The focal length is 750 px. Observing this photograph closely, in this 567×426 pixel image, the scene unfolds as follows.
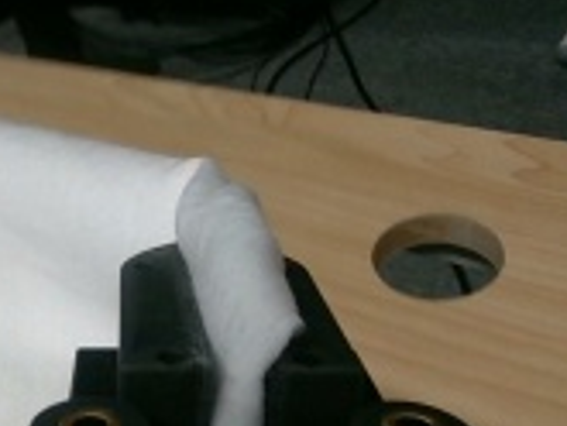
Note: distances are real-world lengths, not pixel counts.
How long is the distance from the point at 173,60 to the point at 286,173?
128.8 cm

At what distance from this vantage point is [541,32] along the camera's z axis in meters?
1.617

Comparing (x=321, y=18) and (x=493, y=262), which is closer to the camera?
(x=493, y=262)

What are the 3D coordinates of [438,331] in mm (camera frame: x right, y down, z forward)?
(56, 45, 292)

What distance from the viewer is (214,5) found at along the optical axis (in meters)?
1.563

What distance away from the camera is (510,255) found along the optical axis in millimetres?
317

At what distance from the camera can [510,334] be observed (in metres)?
0.287

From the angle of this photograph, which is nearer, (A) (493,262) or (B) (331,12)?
(A) (493,262)

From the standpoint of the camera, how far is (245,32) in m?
1.632

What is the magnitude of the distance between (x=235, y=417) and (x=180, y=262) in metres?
0.035

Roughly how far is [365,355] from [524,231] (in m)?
0.088

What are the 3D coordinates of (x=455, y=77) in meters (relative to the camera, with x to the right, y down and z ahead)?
(0.315, -0.255, 1.545)

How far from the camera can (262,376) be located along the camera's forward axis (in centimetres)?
8.2

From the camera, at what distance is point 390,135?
387 millimetres

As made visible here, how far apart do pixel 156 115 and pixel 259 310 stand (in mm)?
357

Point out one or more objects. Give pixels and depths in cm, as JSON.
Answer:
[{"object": "table", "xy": [438, 255], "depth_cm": 33.3}]

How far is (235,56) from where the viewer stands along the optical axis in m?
1.654
